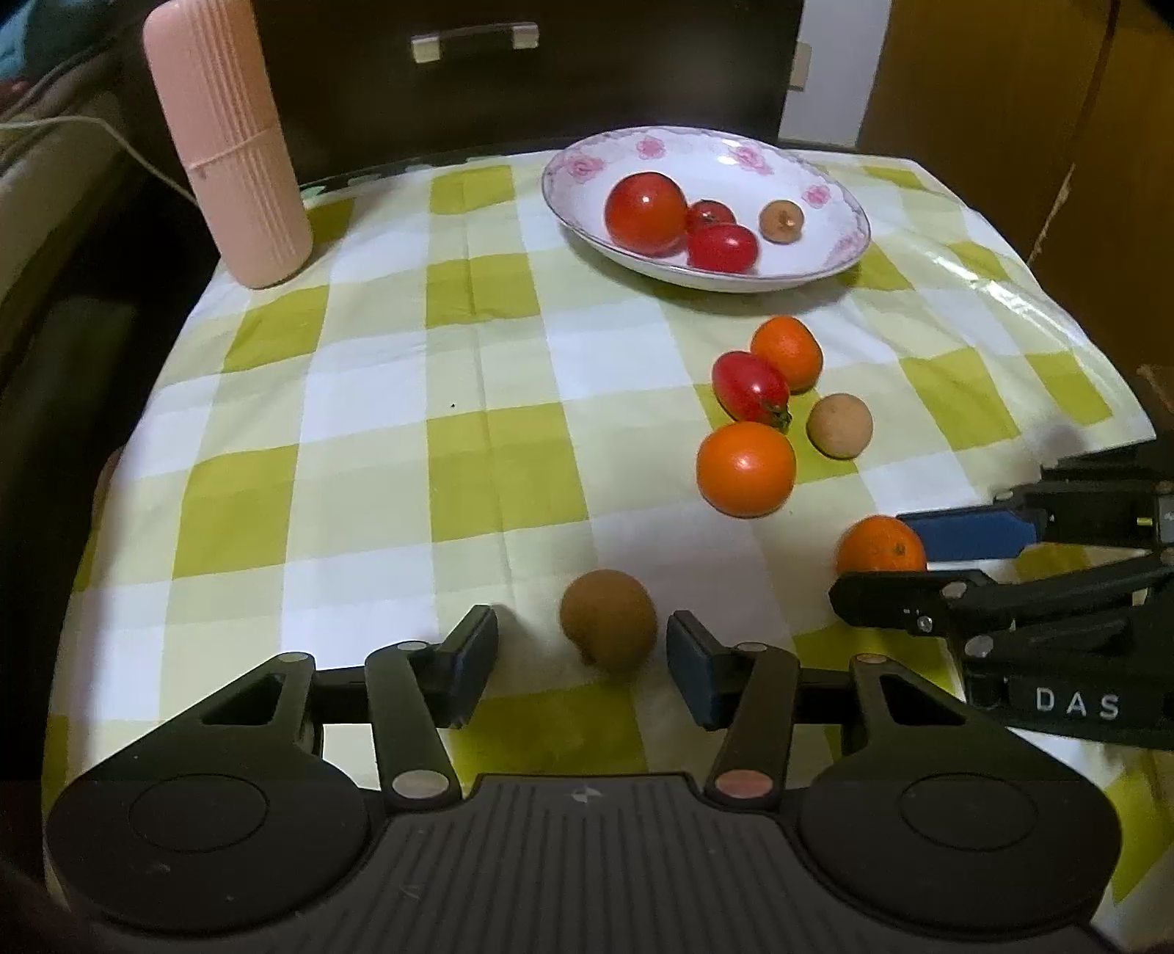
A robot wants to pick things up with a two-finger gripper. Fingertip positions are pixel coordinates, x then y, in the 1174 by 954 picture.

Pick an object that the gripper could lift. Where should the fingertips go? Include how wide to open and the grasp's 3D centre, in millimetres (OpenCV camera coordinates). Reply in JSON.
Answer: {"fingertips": [[668, 451], [809, 518]], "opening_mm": 58, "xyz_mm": [56, -5, 194]}

